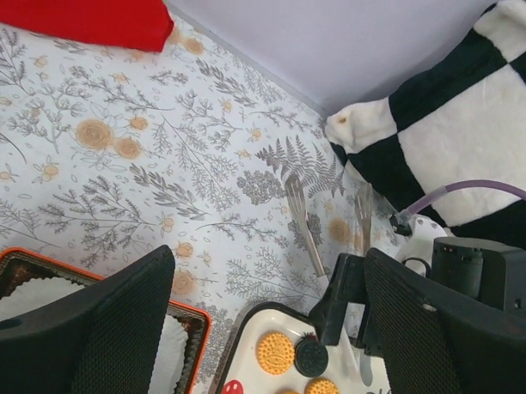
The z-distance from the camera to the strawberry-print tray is 16.7 in.
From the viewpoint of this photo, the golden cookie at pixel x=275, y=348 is 17.4 in away.
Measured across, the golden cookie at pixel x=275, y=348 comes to 1.9 in.
